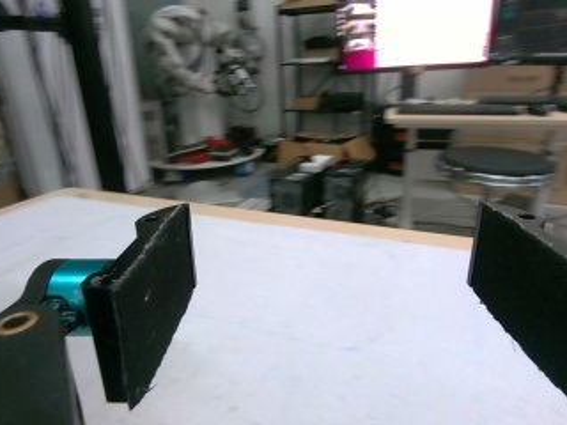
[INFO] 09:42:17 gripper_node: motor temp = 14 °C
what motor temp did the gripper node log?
14 °C

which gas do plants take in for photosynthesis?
Carbon dioxide

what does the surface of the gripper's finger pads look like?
They're matte black with a rough, slightly fuzzy texture and some pale specks.

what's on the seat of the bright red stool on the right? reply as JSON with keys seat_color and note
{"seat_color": "black", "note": "the stool's seat is black, not bright red, and nothing is clearly visible on it"}

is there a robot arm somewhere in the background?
Yes, there's a white robot arm at the back on the left.

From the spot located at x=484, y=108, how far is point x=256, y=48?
2.53 m

